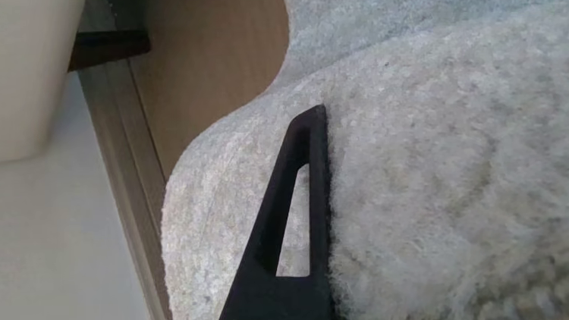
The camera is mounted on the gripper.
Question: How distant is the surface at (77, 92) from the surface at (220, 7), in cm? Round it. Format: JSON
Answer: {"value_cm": 31}

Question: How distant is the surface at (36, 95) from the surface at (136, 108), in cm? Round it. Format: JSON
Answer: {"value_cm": 23}

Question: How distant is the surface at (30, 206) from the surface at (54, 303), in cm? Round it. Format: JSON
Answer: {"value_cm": 12}

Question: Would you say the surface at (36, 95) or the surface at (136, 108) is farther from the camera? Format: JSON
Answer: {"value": "surface at (136, 108)"}

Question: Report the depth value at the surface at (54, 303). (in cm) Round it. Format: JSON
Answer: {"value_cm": 61}

